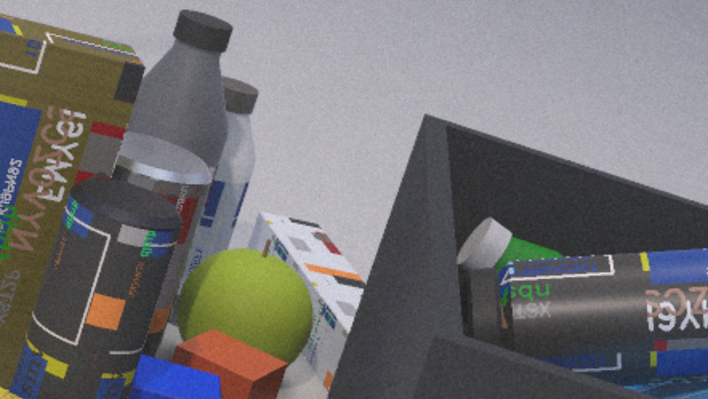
deeper object, the jar @ (x=619, y=314) vs pixel (x=353, y=281) - pixel (x=353, y=281)
nearer the camera, pixel (x=293, y=332) or pixel (x=700, y=297) - pixel (x=700, y=297)
depth at pixel (x=205, y=321) - 118.5 cm
